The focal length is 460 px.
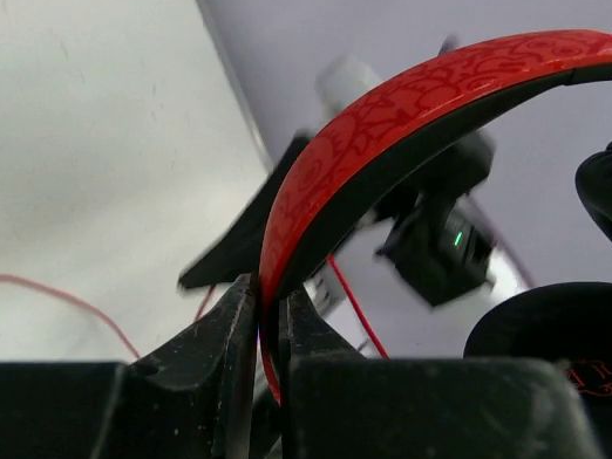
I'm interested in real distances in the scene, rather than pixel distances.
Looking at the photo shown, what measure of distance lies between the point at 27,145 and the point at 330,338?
501mm

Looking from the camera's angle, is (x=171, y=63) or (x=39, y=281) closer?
(x=39, y=281)

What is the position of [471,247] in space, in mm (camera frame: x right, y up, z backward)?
(136, -15, -382)

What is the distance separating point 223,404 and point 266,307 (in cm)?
5.7

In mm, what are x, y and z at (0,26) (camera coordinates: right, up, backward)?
(-329, 219, -480)

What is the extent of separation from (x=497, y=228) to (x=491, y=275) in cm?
35.2

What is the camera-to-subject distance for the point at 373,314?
904 mm

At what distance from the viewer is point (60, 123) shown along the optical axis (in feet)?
1.676

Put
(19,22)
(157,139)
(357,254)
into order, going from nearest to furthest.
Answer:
(19,22), (157,139), (357,254)

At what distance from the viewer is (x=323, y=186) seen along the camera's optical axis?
10.8 centimetres

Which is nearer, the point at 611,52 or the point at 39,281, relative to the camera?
the point at 611,52

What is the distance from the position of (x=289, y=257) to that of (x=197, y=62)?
681 mm

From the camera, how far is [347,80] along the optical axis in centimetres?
26.8

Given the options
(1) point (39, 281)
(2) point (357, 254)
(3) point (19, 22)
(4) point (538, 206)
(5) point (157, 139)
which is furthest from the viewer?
(2) point (357, 254)

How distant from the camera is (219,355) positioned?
81mm

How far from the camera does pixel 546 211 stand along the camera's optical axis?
66.6 cm

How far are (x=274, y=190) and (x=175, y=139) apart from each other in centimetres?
39.2

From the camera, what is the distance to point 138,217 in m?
0.569

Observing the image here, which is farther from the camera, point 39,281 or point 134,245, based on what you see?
point 134,245

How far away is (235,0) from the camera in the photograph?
790mm

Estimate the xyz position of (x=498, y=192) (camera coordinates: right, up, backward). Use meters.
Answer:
(0.284, 0.054, -0.689)

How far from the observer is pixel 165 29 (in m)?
0.678

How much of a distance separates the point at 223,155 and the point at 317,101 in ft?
0.635
